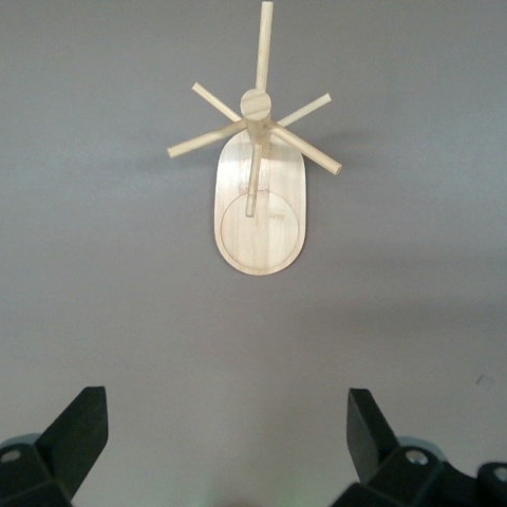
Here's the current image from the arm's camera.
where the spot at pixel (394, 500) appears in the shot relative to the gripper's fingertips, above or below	below
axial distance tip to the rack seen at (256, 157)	31.0 centimeters
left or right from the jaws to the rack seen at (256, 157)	right
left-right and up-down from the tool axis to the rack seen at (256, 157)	1.4 centimeters right, 14.8 centimeters up
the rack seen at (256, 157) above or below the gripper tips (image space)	above
